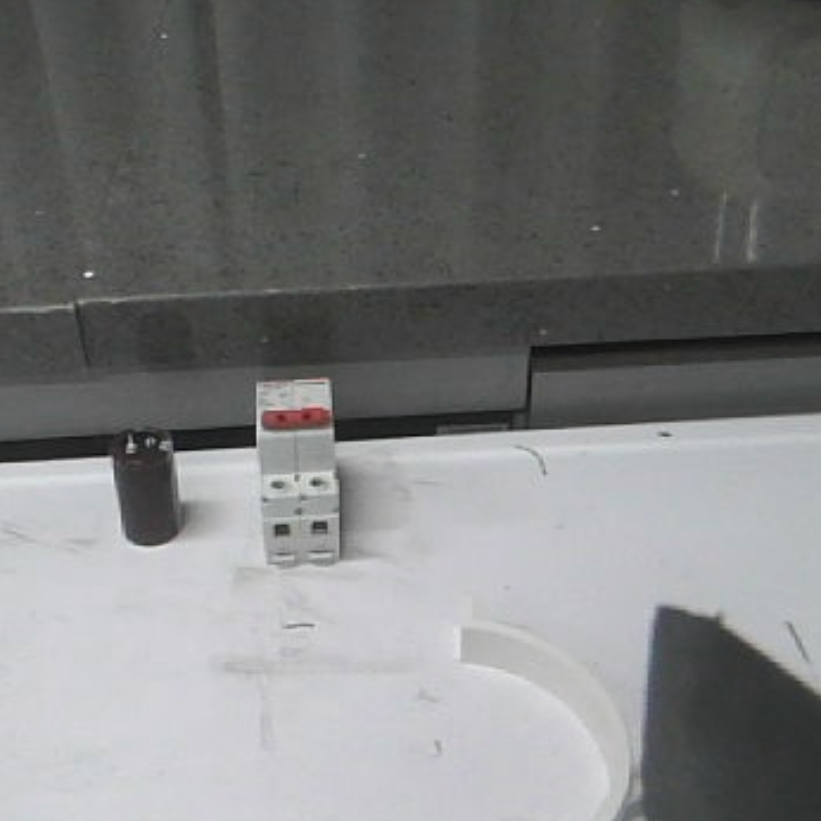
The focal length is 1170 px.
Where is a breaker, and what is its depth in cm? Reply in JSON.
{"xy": [293, 409], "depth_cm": 52.3}
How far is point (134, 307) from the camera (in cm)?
56.8
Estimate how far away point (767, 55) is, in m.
0.797
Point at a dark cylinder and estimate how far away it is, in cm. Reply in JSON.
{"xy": [141, 452], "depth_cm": 53.7}
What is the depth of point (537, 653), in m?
0.471
